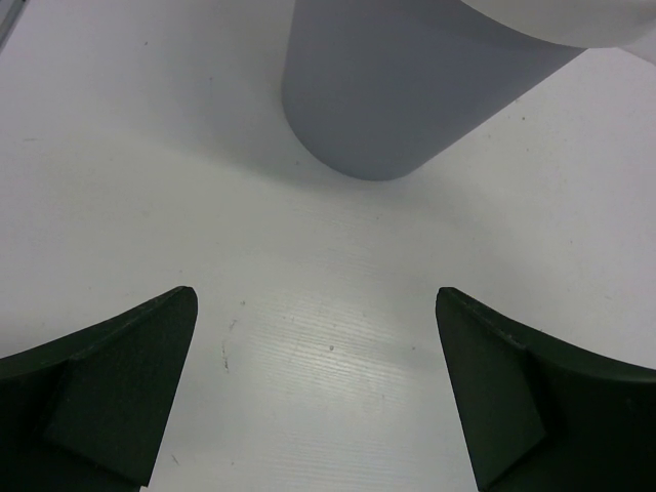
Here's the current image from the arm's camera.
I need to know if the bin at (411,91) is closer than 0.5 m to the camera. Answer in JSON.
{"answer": true}
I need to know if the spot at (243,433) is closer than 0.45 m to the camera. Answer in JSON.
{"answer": true}
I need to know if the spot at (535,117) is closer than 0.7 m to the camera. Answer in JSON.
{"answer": true}
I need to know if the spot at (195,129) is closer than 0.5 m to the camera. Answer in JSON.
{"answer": true}
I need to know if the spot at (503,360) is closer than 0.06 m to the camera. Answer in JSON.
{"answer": false}
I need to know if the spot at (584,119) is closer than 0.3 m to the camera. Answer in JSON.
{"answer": false}
